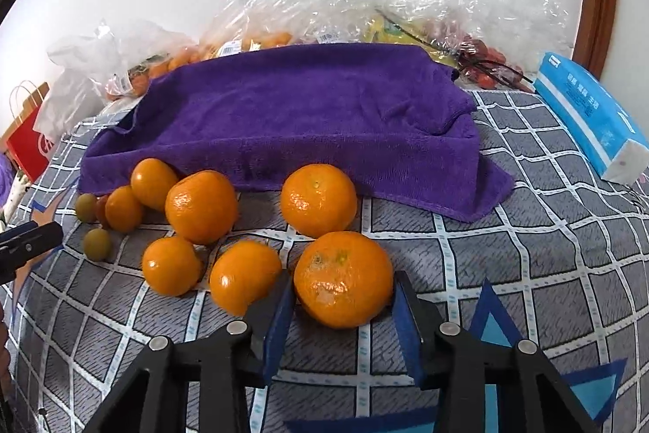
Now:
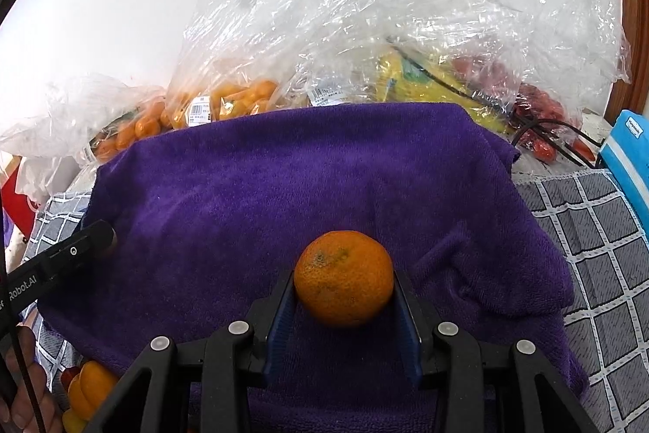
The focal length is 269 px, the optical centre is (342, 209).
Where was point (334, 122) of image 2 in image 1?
[335, 52]
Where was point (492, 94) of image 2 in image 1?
[445, 42]
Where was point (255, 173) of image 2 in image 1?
[278, 81]
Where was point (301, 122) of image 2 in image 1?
[311, 53]
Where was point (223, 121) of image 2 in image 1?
[254, 51]
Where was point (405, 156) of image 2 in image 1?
[380, 73]
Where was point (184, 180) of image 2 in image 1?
[222, 88]
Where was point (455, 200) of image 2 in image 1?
[410, 90]
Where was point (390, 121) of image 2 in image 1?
[372, 53]
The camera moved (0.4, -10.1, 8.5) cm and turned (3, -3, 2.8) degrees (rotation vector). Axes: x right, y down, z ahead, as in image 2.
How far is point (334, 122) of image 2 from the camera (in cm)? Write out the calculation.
In image 1: (335, 52)
Lens distortion: too large to triangulate
Depth ≈ 20.3 cm
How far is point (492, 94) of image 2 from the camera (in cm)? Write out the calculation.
In image 1: (445, 42)
Lens distortion: too large to triangulate
Depth ≈ 19.4 cm
